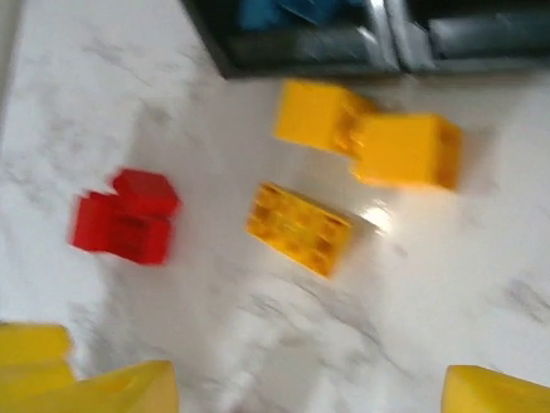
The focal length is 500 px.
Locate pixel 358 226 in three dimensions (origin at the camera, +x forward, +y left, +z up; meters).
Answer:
(0.266, -0.045, -0.010)

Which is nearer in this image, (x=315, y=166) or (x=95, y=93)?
(x=315, y=166)

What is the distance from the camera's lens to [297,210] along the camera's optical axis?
26.7cm

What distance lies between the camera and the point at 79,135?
0.452 meters

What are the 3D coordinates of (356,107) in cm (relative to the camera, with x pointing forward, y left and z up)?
(24.4, -4.1, 4.9)

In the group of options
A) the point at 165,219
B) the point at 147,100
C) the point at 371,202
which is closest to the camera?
the point at 371,202

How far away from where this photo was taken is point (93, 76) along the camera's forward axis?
0.448m

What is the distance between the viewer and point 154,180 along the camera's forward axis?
0.354 meters

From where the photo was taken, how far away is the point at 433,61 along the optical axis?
0.209 m

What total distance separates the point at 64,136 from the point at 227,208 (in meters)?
0.225

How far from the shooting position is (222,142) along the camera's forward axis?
33.7 centimetres

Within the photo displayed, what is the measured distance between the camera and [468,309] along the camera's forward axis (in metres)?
0.225

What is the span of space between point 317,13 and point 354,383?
19.8cm

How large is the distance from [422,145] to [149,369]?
6.38 inches

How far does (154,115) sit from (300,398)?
235mm

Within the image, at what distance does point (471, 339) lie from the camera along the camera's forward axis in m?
0.223

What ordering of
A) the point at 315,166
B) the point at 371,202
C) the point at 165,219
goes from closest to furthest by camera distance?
1. the point at 371,202
2. the point at 315,166
3. the point at 165,219

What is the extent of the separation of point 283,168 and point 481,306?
0.453ft

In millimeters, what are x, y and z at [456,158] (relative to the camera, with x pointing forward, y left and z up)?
(231, -86, 23)

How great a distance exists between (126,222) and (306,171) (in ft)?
0.483

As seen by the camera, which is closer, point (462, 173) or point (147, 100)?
point (462, 173)

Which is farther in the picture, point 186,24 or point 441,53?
point 186,24

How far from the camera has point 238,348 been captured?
312 mm
